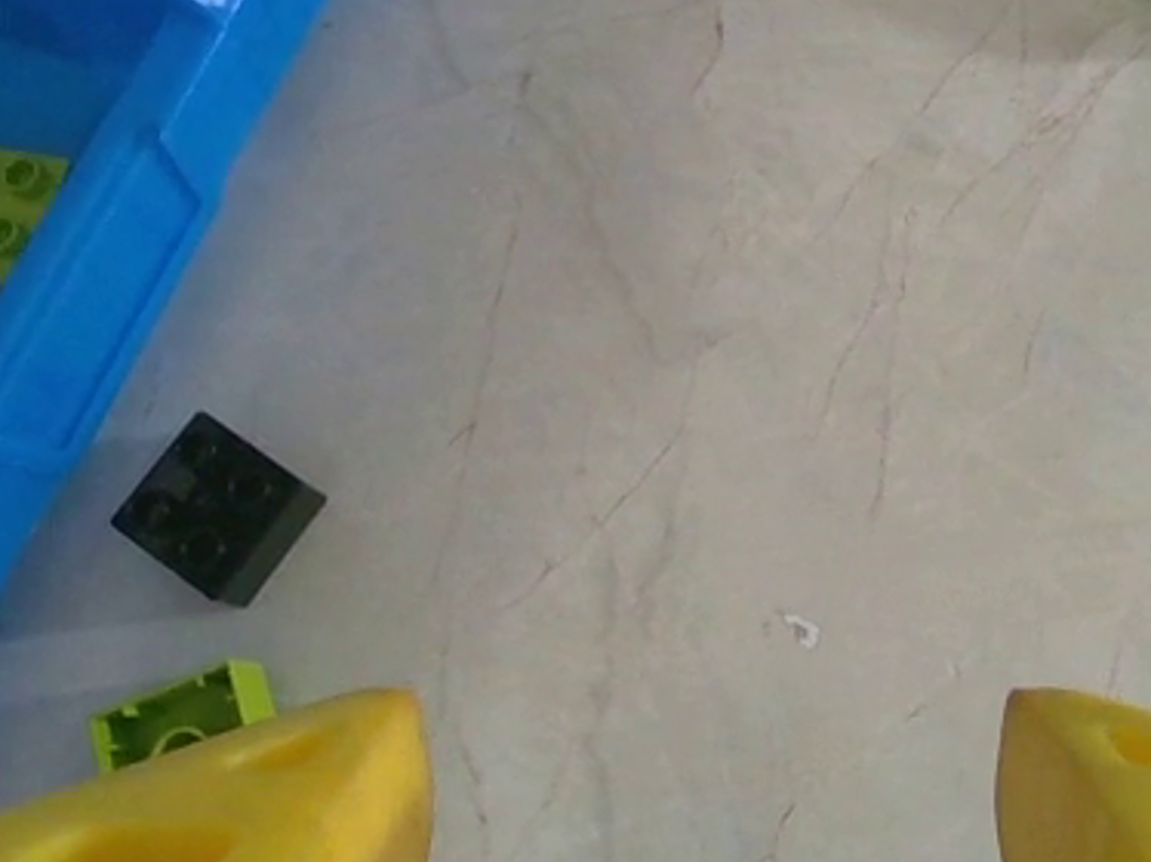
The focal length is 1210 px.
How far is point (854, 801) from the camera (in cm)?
26.5
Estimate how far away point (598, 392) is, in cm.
29.7
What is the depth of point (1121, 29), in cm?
33.0
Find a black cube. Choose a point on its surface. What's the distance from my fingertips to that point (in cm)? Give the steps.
Where the fingertips would meet: at (712, 760), depth ≈ 9.3 cm
Black cube: at (216, 512), depth ≈ 26.8 cm
Forward = object depth - fingertip depth = 26.8 - 9.3 = 17.5 cm
Right of the fingertips ≈ -10.9 cm
Down from the fingertips ≈ 1.2 cm
Straight-line distance = sqrt(forward^2 + right^2 + down^2) = sqrt(17.5^2 + (-10.9)^2 + 1.2^2) = 20.7 cm
